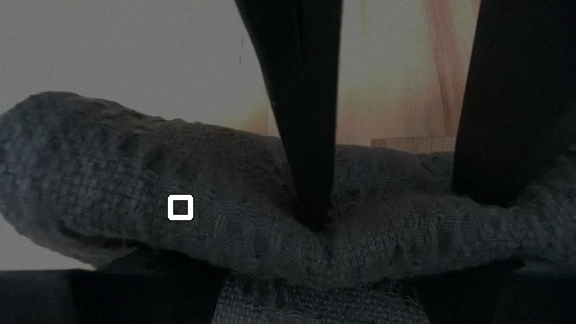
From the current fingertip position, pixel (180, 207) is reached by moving 3.4 cm to the left, 2.5 cm up and 4.1 cm back.
